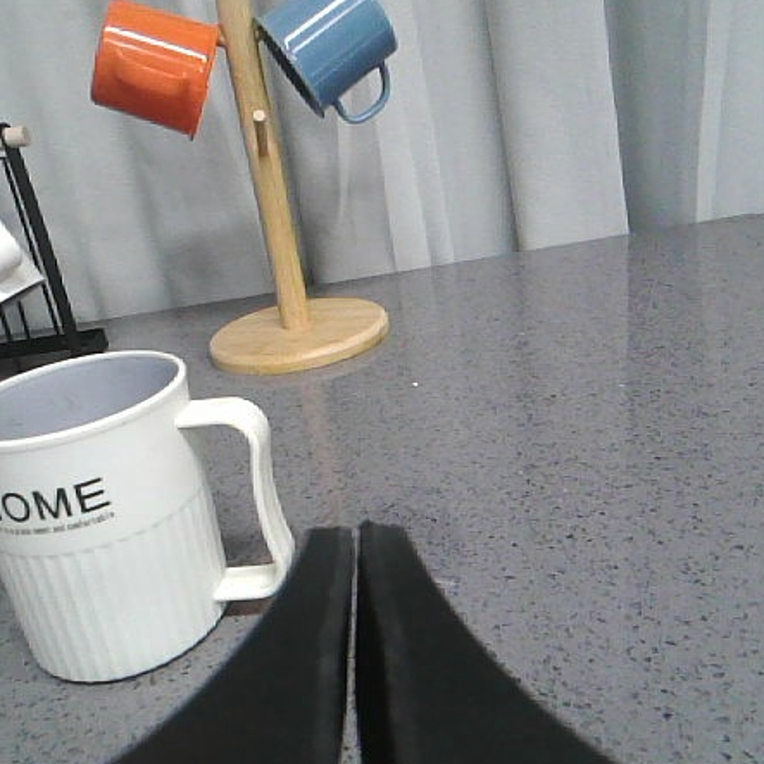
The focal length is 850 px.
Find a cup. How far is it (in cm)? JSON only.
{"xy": [100, 509], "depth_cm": 27.4}
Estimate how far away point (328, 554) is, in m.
0.10
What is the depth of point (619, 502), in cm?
35.6
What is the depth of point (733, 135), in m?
0.72
